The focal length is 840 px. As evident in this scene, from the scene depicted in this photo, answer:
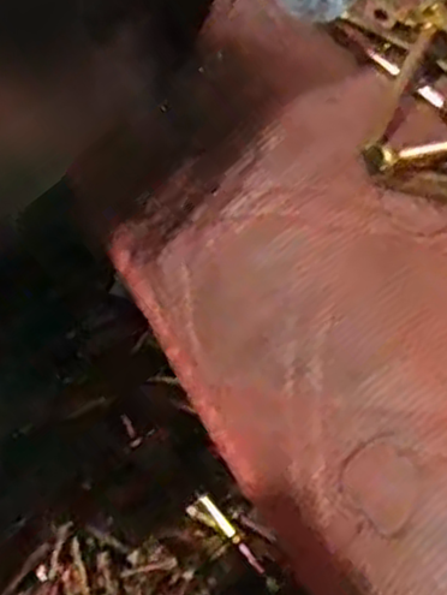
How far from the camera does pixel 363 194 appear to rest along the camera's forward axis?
0.42 meters

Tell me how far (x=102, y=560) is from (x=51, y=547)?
0.151ft

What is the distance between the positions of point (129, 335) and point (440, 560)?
53.7 cm

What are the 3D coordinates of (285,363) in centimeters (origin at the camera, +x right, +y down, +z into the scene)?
(3.0, 3.1, 40.2)

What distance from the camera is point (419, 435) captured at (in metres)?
0.35

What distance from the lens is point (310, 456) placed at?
38.9 cm

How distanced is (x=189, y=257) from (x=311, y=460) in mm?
130

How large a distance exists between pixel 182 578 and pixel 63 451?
0.17 m

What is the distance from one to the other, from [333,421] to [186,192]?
0.15 meters

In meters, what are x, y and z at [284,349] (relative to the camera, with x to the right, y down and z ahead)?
(0.029, 0.024, 0.402)

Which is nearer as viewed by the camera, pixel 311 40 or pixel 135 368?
pixel 311 40

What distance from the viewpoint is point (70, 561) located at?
29.40 inches

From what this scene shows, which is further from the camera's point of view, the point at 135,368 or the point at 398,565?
the point at 135,368

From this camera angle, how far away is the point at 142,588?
28.97 inches

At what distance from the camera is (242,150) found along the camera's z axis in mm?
446

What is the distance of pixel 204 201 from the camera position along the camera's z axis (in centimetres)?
45.0

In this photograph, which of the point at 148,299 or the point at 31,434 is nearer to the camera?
the point at 148,299

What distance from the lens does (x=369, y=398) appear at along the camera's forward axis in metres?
0.37

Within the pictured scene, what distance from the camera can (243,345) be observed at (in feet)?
1.40

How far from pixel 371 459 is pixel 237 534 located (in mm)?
413

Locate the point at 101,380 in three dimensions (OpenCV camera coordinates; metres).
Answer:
(-0.117, 0.079, 0.835)

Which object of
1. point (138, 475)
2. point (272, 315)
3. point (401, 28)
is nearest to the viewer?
point (272, 315)

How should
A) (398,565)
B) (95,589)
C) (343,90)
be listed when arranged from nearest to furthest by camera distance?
(398,565) → (343,90) → (95,589)
